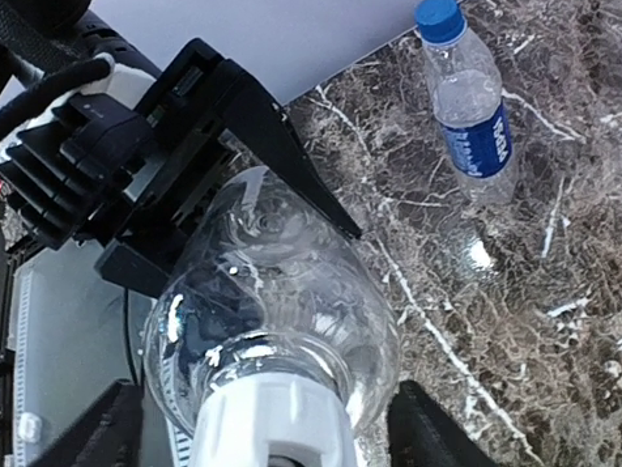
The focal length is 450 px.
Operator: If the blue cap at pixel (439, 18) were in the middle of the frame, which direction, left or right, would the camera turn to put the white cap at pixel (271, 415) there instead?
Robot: Left.
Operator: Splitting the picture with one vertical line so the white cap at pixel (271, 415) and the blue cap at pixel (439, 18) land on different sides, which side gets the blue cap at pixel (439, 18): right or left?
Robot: Right.
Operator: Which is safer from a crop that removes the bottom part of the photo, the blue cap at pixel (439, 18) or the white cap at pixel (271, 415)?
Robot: The blue cap.
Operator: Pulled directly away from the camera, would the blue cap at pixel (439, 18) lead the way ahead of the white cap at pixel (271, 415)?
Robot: Yes.
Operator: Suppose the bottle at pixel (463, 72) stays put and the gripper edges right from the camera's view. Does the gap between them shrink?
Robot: Yes.
